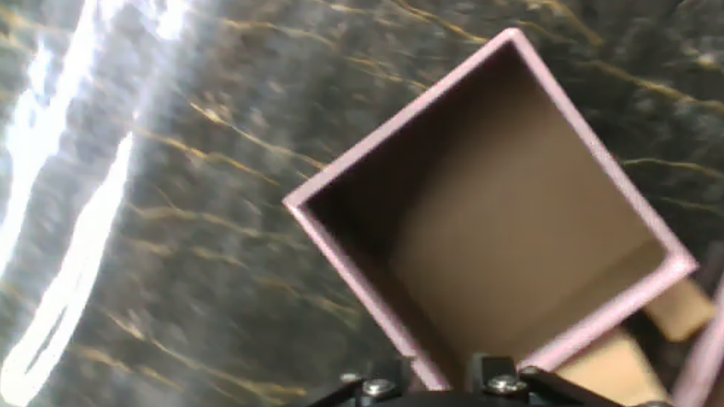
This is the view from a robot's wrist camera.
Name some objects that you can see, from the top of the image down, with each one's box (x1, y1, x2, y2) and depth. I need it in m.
1. beige wooden block: [645, 279, 717, 342]; 0.377 m
2. beige wooden block: [557, 331, 670, 407]; 0.351 m

